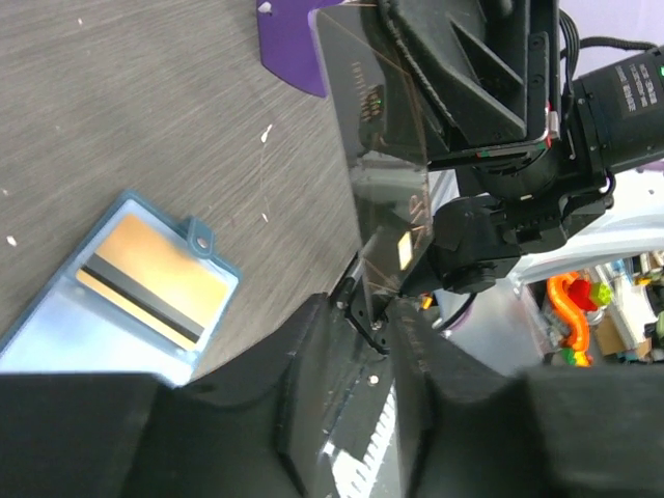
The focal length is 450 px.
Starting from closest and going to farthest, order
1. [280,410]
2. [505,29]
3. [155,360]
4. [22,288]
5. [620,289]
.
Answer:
[280,410]
[505,29]
[22,288]
[155,360]
[620,289]

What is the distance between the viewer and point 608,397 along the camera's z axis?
3.1cm

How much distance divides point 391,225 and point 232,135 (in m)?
0.317

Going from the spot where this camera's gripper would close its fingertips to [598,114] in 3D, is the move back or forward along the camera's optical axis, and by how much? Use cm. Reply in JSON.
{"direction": "forward", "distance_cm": 8.0}

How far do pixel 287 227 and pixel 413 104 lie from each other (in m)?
0.291

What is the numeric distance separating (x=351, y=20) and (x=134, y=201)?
0.239 metres

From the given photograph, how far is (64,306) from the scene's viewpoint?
0.857ft

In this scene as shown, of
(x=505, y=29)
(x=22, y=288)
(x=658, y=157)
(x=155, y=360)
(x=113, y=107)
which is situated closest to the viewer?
(x=505, y=29)

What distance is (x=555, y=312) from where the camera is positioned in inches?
32.08

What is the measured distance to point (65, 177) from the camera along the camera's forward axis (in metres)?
0.294

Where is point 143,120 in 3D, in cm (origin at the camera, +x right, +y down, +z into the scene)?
(-14.0, -9.6, 34.6)

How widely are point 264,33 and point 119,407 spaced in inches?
19.49

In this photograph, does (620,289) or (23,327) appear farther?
(620,289)

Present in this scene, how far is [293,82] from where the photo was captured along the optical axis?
1.577 ft

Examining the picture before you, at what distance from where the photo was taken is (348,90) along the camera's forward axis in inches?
4.26

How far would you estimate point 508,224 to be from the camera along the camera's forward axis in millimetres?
309

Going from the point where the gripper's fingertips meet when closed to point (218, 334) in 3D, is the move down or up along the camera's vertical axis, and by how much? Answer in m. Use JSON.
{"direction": "down", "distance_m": 0.044}

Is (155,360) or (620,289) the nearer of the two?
(155,360)

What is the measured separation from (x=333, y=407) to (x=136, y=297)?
195 mm

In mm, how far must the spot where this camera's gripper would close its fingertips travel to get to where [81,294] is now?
194

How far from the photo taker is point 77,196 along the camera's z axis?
0.295 metres

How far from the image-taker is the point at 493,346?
640 millimetres

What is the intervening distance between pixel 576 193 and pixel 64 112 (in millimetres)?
341

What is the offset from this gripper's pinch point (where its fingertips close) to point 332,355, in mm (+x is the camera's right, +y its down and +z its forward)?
(-7, 78, 262)

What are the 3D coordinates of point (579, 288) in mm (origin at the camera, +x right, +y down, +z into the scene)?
(465, 75, 805)

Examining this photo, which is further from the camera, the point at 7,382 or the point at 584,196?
the point at 584,196

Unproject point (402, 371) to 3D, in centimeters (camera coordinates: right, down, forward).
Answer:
(1.6, 2.8, 10.1)
